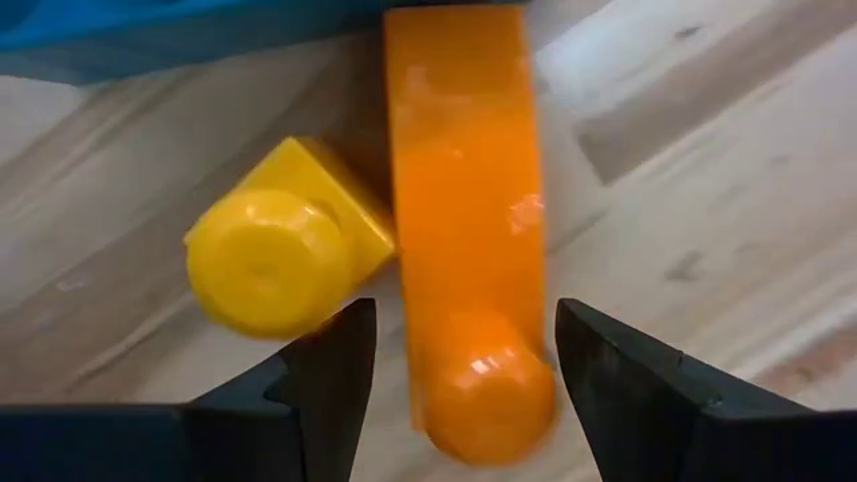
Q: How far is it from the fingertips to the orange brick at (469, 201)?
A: I estimate 35 millimetres.
